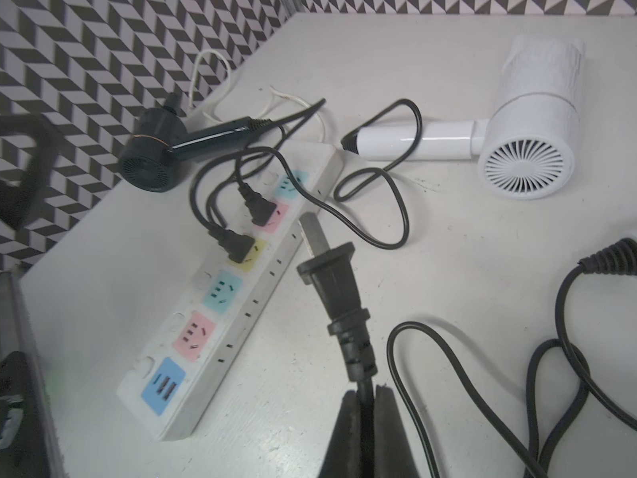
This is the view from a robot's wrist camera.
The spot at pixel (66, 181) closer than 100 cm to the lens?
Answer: yep
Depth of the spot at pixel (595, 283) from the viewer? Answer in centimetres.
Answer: 16.7 cm, roughly.
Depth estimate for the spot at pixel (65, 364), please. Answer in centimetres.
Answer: 34.3 cm, roughly.
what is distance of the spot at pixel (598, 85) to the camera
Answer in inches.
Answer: 9.7 in.
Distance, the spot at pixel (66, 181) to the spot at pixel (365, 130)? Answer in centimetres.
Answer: They're about 51.8 cm apart.
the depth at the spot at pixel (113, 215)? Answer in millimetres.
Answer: The spot at pixel (113, 215) sits about 475 mm away.
